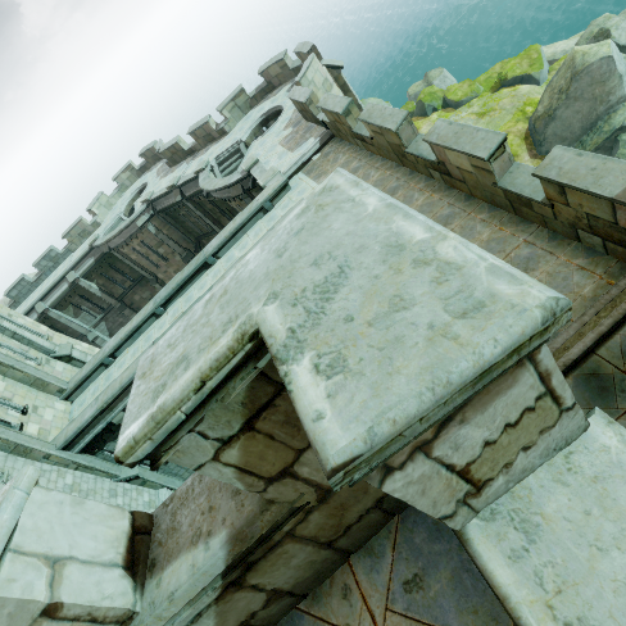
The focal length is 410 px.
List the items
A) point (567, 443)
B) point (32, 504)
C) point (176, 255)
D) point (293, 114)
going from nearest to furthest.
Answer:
point (567, 443)
point (32, 504)
point (293, 114)
point (176, 255)

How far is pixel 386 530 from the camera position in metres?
2.43

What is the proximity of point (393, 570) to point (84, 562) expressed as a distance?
5.12 feet

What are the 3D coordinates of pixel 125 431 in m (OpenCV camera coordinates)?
(-0.68, 0.43, 1.55)

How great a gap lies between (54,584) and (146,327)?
1773 cm

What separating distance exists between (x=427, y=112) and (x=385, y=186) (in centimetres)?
2219

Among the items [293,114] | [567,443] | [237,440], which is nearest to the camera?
[567,443]

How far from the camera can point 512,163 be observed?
8684 mm

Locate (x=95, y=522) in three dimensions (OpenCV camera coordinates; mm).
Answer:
(-1141, 1095, 2280)

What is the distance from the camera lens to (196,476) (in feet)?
8.40

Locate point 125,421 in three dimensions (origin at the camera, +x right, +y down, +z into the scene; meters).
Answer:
(-0.71, 0.41, 1.62)

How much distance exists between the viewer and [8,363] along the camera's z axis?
56.6ft

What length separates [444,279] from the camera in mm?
1107

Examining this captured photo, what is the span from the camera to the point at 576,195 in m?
6.84

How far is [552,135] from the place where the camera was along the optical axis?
71.1 ft

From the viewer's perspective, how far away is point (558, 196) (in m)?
7.32

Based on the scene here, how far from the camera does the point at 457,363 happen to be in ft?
3.03

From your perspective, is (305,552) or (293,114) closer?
(305,552)

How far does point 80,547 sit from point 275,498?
3.36 ft

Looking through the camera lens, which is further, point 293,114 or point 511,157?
point 293,114

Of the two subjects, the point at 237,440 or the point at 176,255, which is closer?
the point at 237,440

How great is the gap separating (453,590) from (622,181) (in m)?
6.63

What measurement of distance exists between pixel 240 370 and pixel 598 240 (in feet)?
27.1
